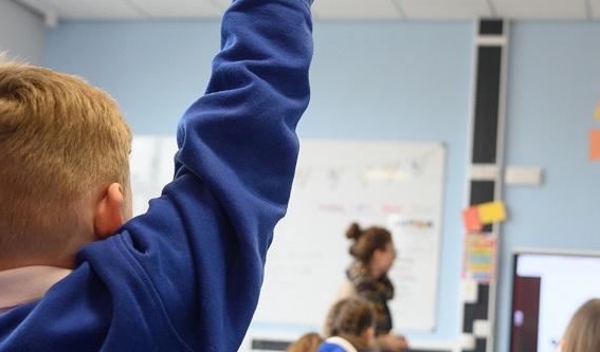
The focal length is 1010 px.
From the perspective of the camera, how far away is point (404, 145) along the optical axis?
5.43 meters

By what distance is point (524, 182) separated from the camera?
17.0 feet

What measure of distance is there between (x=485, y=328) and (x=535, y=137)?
1033mm

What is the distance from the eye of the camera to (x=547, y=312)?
4.95 metres

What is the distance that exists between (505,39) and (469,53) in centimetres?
21

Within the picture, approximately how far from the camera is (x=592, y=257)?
16.2ft

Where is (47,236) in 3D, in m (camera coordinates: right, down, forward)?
(-0.22, 0.05, 0.91)

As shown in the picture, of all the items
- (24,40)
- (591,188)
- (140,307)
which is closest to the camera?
(140,307)

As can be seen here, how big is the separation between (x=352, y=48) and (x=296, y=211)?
0.96 m

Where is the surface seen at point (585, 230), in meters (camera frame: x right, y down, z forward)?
(1.46, 0.28, 5.07)

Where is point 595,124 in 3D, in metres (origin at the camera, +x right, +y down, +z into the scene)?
(1.53, -0.27, 5.17)

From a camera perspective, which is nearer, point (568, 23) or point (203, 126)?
point (203, 126)

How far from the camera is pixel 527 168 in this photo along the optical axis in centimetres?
520

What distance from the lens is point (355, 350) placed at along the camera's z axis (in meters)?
2.66

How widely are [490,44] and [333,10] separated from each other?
86 centimetres

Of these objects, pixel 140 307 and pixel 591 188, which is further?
pixel 591 188

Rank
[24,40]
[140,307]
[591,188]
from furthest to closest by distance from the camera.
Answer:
[24,40] → [591,188] → [140,307]

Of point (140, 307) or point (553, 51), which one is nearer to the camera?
point (140, 307)

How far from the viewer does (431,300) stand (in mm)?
5227

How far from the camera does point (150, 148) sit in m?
5.87

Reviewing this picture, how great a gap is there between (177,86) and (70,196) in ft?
16.7

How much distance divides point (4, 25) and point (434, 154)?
2.48 m

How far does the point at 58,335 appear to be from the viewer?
0.81m
